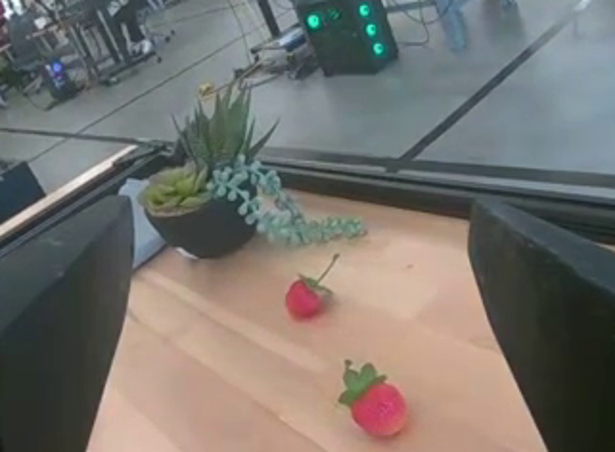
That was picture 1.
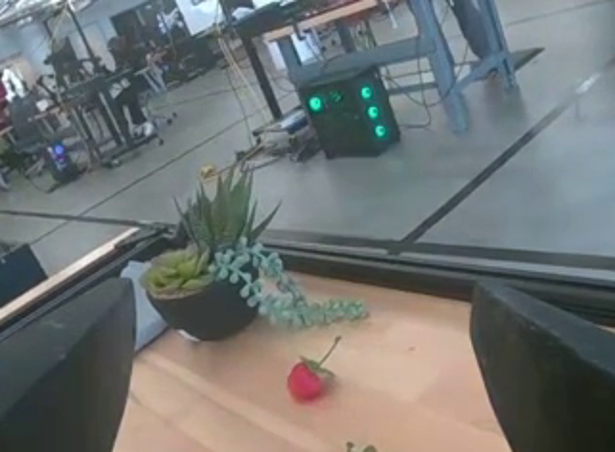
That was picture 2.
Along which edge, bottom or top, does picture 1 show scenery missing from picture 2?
bottom
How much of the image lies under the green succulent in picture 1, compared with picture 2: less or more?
more
